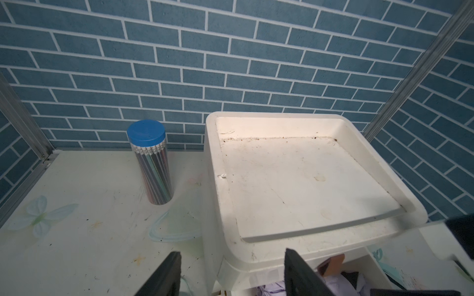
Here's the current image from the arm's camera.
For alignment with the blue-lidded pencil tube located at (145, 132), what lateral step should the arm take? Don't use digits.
left seventeen centimetres
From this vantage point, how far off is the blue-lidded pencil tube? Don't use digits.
thirty-two centimetres
